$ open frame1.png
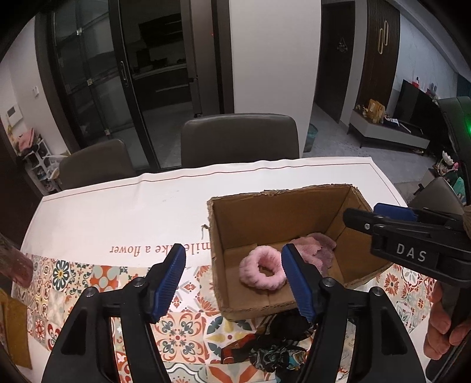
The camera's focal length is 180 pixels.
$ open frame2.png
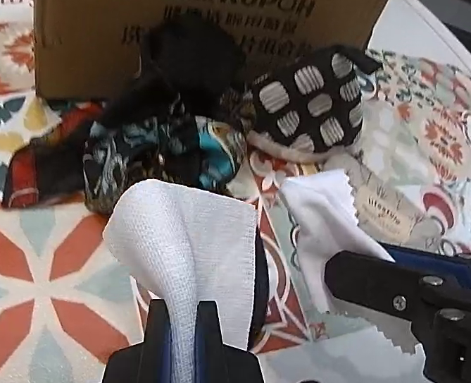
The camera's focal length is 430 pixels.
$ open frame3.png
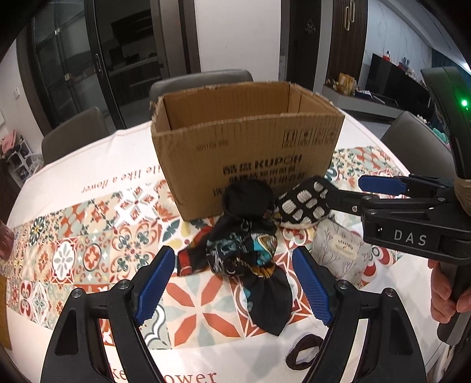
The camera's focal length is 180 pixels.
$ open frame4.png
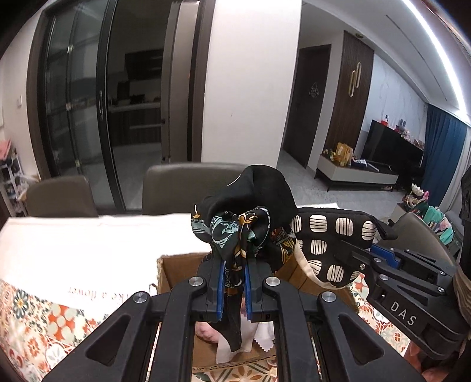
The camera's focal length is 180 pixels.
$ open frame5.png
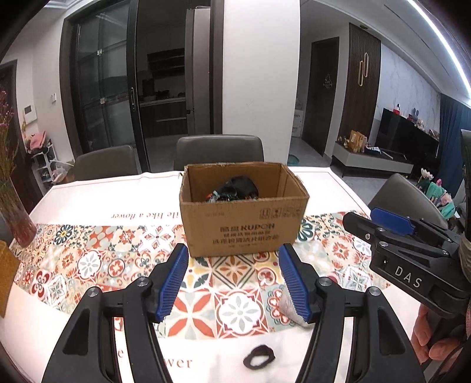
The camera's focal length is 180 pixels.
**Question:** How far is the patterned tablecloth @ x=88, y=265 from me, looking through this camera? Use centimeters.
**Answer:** 32.4cm.

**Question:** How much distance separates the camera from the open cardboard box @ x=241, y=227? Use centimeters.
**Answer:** 33.0cm.

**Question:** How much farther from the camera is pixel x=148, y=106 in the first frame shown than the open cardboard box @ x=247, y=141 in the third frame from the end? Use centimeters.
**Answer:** 252.7cm.

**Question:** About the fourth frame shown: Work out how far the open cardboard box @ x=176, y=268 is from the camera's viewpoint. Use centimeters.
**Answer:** 22.5cm.

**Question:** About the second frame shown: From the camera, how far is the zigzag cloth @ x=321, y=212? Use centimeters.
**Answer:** 16.7cm.

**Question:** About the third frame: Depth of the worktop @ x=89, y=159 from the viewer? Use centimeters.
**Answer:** 41.4cm.

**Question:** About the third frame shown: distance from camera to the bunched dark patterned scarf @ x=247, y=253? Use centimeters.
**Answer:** 19.4cm.

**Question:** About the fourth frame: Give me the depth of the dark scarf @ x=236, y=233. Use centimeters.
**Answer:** 9.2cm.

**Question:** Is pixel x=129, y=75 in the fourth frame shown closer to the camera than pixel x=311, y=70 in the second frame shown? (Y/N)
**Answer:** N.

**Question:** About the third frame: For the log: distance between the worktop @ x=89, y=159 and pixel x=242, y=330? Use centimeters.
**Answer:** 58.6cm.

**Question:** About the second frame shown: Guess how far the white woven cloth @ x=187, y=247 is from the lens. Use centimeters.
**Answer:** 12.6cm.

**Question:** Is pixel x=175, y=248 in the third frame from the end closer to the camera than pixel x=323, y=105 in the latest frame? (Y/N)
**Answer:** Y.

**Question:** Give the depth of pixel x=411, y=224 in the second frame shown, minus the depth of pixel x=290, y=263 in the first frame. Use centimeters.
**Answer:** 18.8cm.

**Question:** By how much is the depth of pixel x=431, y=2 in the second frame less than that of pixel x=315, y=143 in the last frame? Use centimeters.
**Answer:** 70.8cm.

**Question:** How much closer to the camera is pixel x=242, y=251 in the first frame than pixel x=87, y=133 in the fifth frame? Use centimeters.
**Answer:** 96.9cm.

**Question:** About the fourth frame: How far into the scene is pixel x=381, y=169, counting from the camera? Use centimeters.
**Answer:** 242.0cm.

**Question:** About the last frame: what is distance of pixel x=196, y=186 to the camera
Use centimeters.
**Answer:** 43.1cm.

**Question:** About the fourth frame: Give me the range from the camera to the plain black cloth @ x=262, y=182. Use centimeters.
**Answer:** 13.0cm.

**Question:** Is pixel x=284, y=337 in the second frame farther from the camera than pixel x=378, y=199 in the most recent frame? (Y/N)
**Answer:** N.

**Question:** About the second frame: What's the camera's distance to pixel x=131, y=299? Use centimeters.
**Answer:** 20.7cm.

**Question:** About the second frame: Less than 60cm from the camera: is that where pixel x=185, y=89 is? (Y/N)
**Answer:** Y.

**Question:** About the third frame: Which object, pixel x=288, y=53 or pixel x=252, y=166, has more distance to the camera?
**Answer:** Pixel x=288, y=53.

